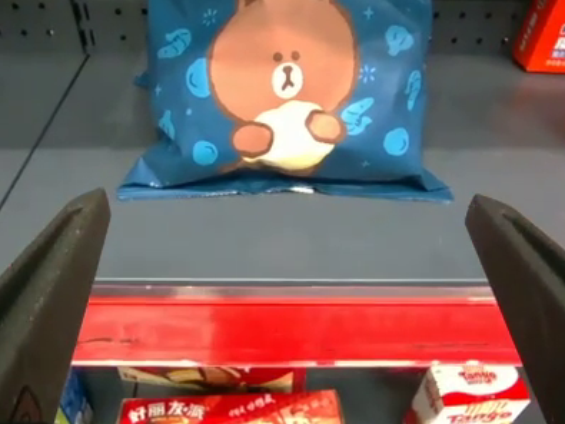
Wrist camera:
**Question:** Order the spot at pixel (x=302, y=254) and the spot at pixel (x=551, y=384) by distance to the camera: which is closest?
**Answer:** the spot at pixel (x=551, y=384)

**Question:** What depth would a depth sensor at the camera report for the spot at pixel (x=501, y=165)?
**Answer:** 35.0 centimetres

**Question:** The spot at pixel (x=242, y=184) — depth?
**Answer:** 31.2 centimetres

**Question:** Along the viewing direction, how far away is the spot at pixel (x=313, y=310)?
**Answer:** 25.4 centimetres

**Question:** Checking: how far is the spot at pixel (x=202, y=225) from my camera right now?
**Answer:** 28.7 centimetres

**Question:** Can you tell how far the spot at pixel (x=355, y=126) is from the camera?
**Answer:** 29.0 centimetres

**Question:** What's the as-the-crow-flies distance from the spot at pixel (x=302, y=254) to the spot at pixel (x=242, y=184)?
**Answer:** 6.9 centimetres

